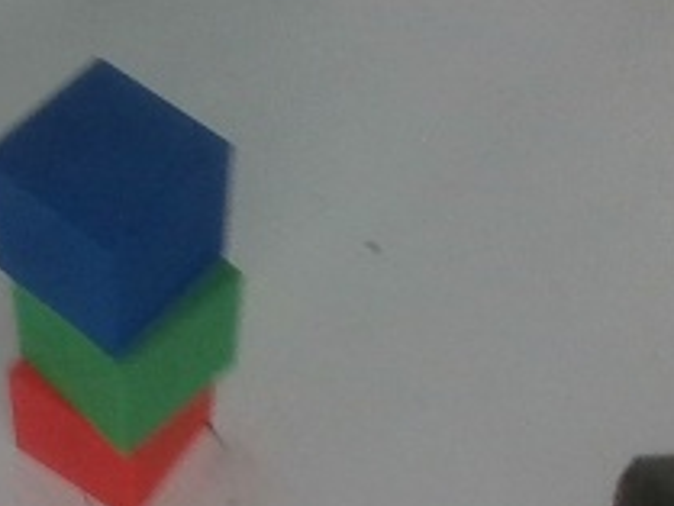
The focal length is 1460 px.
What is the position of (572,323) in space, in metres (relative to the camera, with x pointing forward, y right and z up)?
(0.547, 0.084, -0.025)

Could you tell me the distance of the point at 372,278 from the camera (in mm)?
550

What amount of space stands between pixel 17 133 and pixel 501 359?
215mm

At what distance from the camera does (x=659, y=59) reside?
0.625 meters

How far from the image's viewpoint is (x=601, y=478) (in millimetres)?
512

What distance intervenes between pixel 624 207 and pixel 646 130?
4.1 cm

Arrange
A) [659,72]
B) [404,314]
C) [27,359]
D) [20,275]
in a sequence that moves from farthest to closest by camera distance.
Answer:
[659,72], [404,314], [27,359], [20,275]

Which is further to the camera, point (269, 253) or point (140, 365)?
point (269, 253)

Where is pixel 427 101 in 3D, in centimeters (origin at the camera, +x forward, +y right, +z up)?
(60.3, 3.6, 6.2)

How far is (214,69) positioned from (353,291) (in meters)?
0.122

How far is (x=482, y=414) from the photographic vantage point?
52.2cm

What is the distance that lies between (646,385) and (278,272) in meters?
0.135

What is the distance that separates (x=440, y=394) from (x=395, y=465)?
0.033 meters

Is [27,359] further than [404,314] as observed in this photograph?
No

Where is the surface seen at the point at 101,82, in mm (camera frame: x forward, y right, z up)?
(407, -66, 48)

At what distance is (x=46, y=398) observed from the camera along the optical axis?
454 mm

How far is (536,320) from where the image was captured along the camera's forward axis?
0.547 m

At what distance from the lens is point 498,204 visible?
0.575 metres

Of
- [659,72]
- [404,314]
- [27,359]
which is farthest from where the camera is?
[659,72]

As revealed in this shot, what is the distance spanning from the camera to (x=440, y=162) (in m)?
0.585

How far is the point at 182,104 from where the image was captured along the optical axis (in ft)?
1.948

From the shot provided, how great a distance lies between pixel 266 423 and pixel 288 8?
202mm

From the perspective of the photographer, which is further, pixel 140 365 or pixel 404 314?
pixel 404 314
